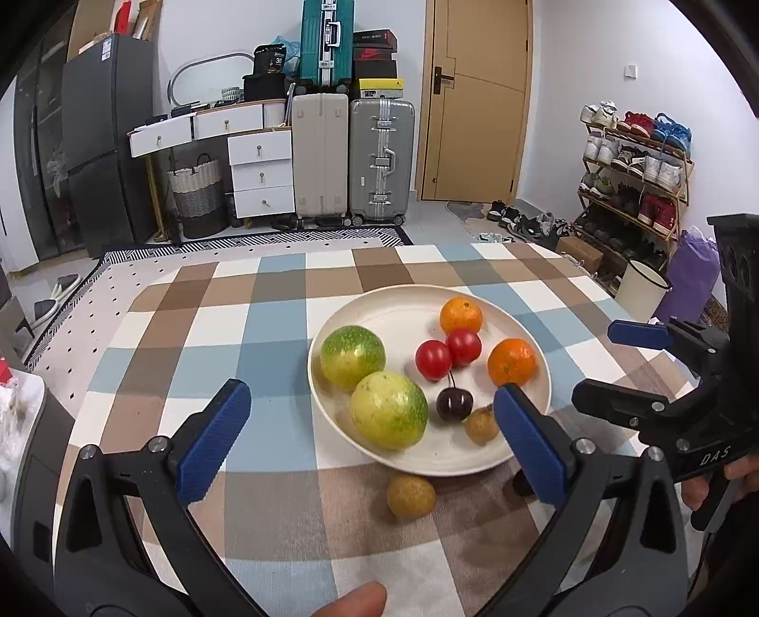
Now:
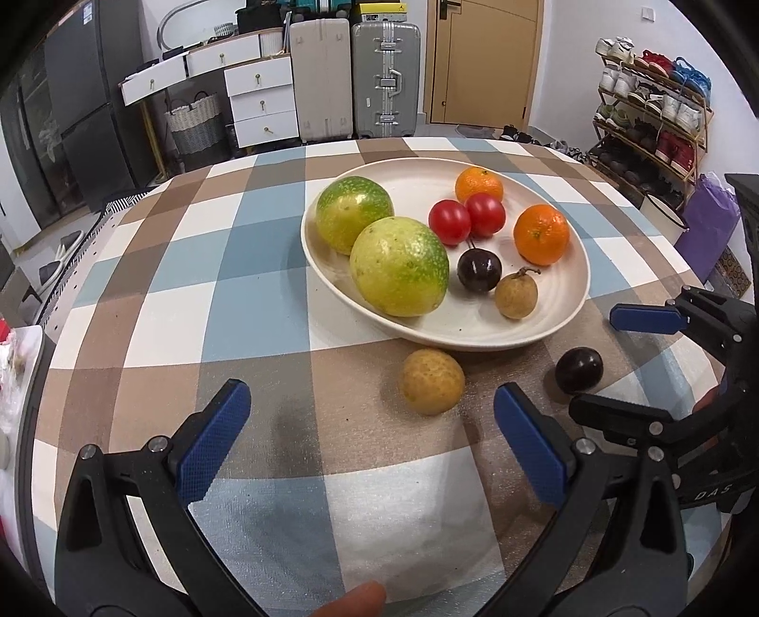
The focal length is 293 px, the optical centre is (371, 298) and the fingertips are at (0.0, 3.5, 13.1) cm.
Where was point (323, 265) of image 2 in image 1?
[326, 398]
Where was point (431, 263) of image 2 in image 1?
[414, 416]
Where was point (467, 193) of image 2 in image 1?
[450, 327]
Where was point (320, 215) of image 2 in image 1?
[324, 360]
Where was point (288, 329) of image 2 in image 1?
[297, 451]
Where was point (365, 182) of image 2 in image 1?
[362, 336]
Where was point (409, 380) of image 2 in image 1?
[393, 500]
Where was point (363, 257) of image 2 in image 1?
[361, 410]
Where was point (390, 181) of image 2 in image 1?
[383, 308]
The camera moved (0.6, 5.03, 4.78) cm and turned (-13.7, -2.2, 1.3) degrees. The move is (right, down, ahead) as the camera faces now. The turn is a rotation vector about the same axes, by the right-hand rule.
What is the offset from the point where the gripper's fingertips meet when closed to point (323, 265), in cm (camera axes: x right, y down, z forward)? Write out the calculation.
Same point in image 1: (326, 398)
Lens distortion: too large to triangulate
Depth by eye ≈ 19.8 cm
Right of the camera = (x − centre x) × depth / focal length = (323 − 371) × 19.8 / 293 = -3.2 cm
Down from the camera = (y − centre y) × depth / focal length = (265 − 298) × 19.8 / 293 = -2.2 cm
From the fingertips = (right, down, depth) − fingertips = (-3.2, -2.2, 19.8) − (0.0, 3.5, 13.1) = (-3.2, -5.7, 6.7) cm
Is that point where the fingertips would close? no
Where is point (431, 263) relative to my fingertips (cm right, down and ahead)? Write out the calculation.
Same point in image 1: (414, 416)
Lens distortion: too large to triangulate
Depth by eye ≈ 14.7 cm
Right of the camera = (x − centre x) × depth / focal length = (431 − 371) × 14.7 / 293 = 3.0 cm
Down from the camera = (y − centre y) × depth / focal length = (263 − 298) × 14.7 / 293 = -1.8 cm
From the fingertips = (right, down, depth) − fingertips = (3.0, -1.8, 14.7) − (0.0, 3.5, 13.1) = (3.0, -5.3, 1.6) cm
Is that point where the fingertips would close? no
